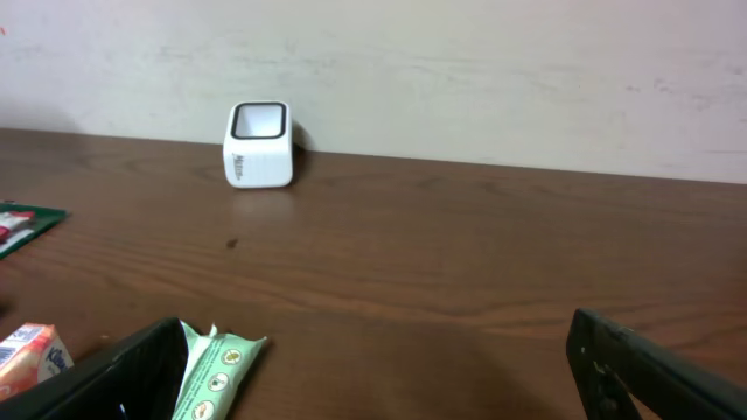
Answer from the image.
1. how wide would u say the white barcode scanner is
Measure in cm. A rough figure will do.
I'd put it at 9 cm.
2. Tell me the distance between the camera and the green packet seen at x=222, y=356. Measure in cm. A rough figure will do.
That's 25 cm.
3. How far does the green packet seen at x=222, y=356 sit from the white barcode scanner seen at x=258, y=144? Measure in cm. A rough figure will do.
That's roughly 30 cm.
